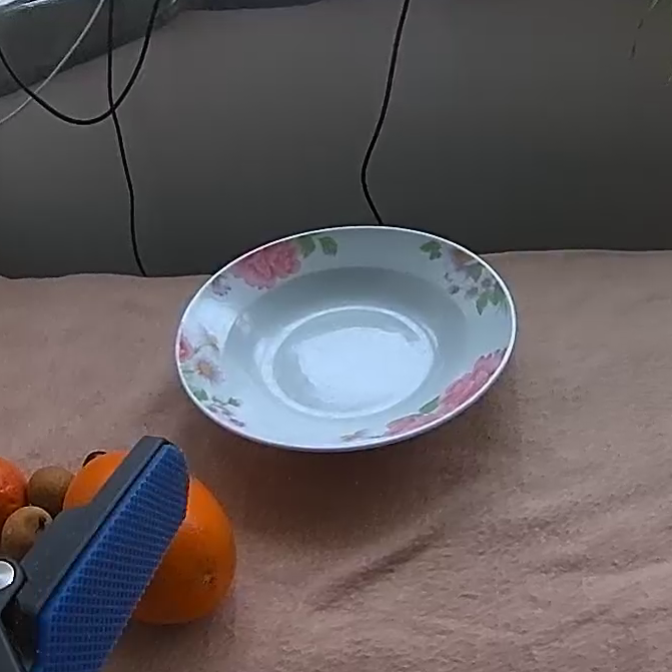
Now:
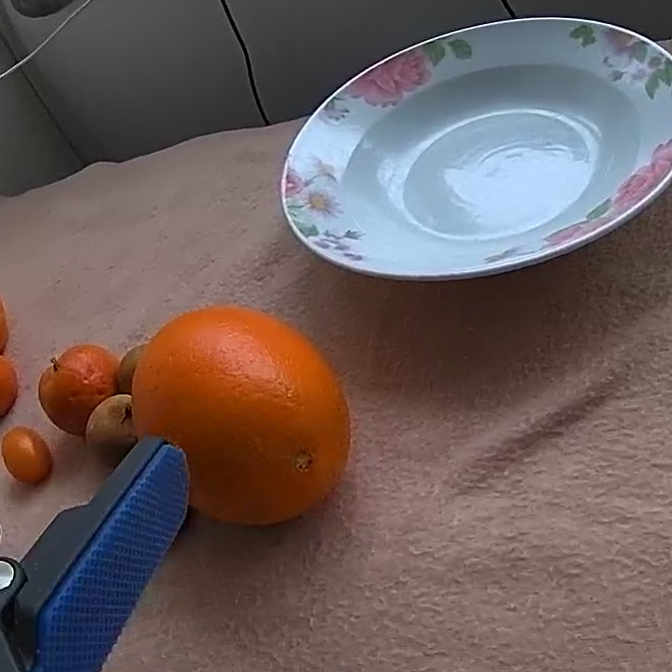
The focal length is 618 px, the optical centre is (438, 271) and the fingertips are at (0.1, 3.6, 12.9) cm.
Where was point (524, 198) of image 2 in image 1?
[370, 386]
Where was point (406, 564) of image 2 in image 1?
[279, 658]
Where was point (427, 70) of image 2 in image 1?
[298, 261]
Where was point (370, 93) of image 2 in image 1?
[249, 275]
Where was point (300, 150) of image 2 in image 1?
[191, 320]
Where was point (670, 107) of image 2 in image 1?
[493, 325]
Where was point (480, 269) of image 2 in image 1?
[336, 446]
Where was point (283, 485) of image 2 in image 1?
[190, 595]
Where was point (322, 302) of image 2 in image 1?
[201, 455]
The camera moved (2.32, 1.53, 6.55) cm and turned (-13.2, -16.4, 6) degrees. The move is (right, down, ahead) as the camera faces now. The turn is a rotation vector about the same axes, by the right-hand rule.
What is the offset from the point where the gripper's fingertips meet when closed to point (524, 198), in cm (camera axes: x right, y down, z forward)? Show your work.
Match in image 1: (370, 386)
Lens distortion: too large to triangulate
Depth ~ 25.2 cm
Right of the camera = (x - centre x) * depth / focal length = (524 - 438) * 25.2 / 618 = 3.5 cm
Down from the camera = (y - centre y) * depth / focal length = (198 - 271) * 25.2 / 618 = -3.0 cm
Offset = (right, down, depth) - fingertips = (3.5, -3.0, 25.2) - (0.1, 3.6, 12.9) = (3.4, -6.6, 12.3) cm
Would the fingertips close on that exact spot? no
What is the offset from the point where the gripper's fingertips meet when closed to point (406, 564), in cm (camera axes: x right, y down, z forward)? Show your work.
Match in image 1: (279, 658)
Lens distortion: too large to triangulate
Depth ~ 16.1 cm
Right of the camera ~ -0.9 cm
Down from the camera ~ 8.3 cm
Offset = (right, down, depth) - fingertips = (-0.9, 8.3, 16.1) - (0.1, 3.6, 12.9) = (-1.0, 4.7, 3.2) cm
Would the fingertips close on that exact spot? no
